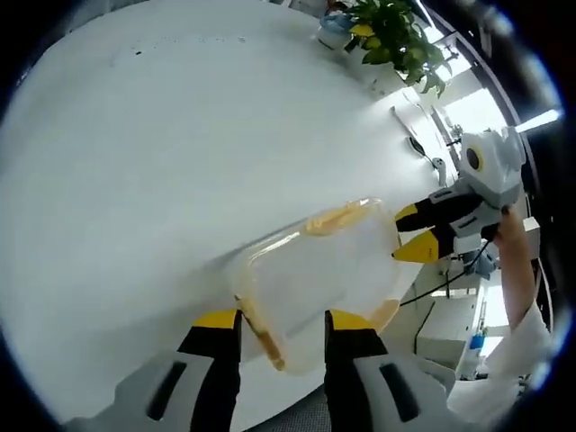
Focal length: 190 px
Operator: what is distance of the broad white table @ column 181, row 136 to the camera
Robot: 17.1cm.
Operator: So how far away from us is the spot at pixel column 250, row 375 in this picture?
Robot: 15.2cm.
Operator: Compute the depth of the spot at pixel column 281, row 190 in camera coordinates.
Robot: 21.4cm.
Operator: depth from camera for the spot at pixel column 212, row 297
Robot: 15.8cm.
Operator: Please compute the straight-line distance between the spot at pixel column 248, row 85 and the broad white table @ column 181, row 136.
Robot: 13.8cm.
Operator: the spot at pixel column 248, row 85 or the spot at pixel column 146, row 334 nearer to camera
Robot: The spot at pixel column 146, row 334.
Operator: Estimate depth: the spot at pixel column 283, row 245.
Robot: 20.1cm.
